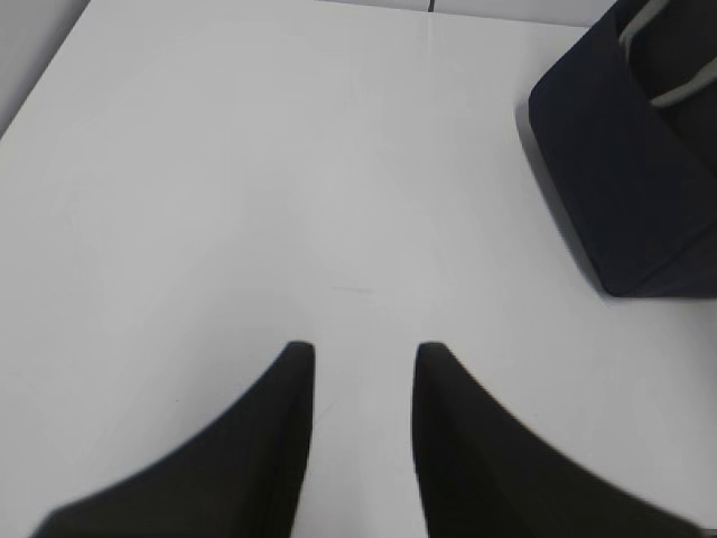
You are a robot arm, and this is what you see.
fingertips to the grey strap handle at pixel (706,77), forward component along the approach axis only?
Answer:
27.7 centimeters
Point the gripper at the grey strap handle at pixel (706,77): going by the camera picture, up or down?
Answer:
up
